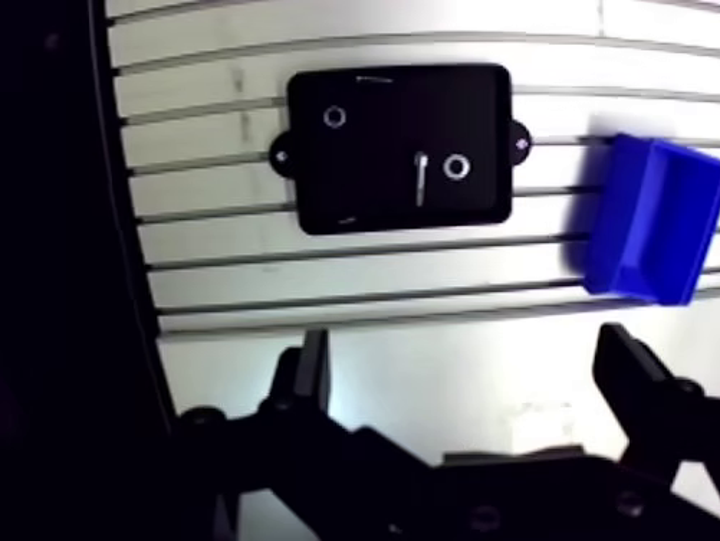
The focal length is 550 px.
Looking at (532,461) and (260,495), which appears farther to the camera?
(260,495)

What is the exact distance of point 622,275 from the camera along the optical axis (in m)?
0.53

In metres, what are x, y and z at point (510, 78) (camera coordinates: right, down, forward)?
(0.134, -0.172, 0.460)

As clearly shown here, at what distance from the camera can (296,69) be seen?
1.544 ft

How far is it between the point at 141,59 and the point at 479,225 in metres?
0.35

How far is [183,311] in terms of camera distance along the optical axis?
55.7 centimetres

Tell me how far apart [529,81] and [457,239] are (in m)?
0.17

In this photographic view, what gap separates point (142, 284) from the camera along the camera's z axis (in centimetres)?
53.5

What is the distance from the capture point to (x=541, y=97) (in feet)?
1.58

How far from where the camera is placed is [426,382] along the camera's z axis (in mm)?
580

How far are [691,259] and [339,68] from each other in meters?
0.39

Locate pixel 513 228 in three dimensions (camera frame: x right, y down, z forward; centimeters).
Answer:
(15.2, -4.2, 53.1)

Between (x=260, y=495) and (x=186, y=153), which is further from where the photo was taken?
(x=260, y=495)

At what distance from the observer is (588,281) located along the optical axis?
0.52m

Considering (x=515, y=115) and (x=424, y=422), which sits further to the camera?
(x=424, y=422)

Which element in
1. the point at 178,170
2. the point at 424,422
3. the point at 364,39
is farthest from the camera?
the point at 424,422

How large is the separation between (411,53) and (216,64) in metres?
0.18

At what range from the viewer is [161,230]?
1.712 ft

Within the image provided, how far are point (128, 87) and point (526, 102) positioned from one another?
1.231 feet

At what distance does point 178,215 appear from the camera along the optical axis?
0.52 metres

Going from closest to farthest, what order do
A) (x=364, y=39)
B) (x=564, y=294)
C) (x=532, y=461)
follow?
(x=532, y=461) < (x=364, y=39) < (x=564, y=294)

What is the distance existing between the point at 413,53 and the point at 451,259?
7.96 inches

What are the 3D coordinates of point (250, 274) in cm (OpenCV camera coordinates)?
(-10.8, 0.3, 54.1)
